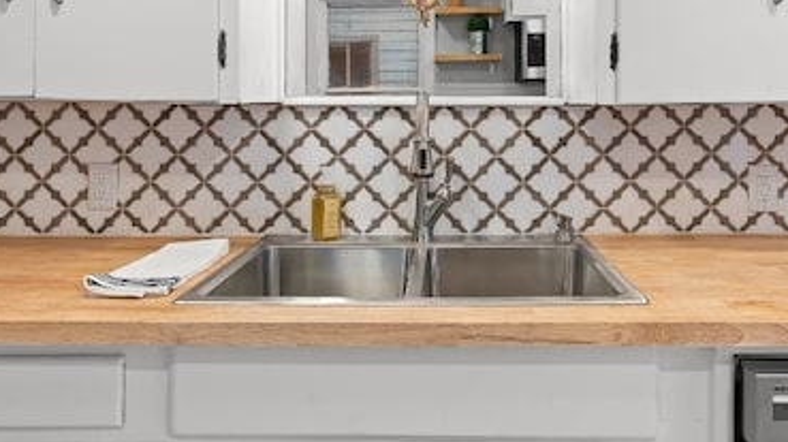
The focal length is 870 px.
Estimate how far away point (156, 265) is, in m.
1.543
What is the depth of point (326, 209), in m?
2.041
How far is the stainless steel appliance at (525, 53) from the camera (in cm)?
203.3
